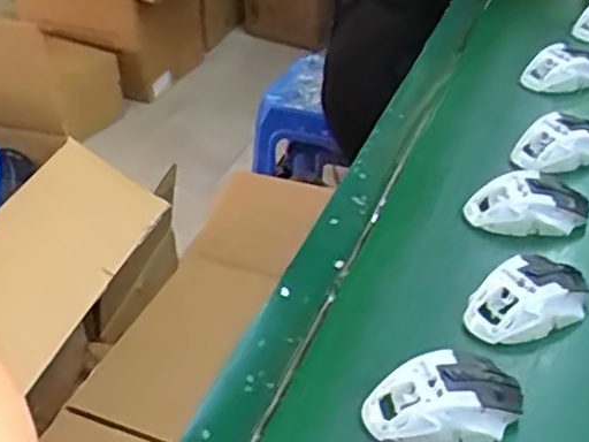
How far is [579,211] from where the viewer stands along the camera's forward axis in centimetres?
73.8

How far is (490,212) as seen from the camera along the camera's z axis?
29.26 inches

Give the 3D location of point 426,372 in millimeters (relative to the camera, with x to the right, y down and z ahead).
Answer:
(96, 111, 572)

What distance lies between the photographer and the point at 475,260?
721 millimetres

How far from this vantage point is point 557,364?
630mm

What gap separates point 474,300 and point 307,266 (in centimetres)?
15.3

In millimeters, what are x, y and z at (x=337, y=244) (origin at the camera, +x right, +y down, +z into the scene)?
(41, 23, 745)

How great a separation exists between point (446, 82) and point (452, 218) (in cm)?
31.8

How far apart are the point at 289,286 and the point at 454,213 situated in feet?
0.640

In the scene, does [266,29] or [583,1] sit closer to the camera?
[583,1]

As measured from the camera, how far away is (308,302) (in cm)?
67.6

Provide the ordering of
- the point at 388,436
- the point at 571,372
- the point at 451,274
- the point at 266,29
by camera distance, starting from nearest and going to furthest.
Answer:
1. the point at 388,436
2. the point at 571,372
3. the point at 451,274
4. the point at 266,29

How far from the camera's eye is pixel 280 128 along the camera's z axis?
151.4 cm

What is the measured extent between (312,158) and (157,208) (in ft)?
2.595

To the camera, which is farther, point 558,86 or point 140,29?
point 140,29

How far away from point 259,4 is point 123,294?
1498 mm

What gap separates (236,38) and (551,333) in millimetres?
1977

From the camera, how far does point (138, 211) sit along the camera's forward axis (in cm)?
107.3

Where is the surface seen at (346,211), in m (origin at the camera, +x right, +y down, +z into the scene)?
(0.053, -0.010, 0.788)

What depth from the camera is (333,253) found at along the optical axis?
0.732 m

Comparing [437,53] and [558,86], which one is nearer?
[558,86]

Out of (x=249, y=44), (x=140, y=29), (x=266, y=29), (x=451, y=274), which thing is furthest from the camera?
(x=266, y=29)

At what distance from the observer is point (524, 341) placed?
0.633 m
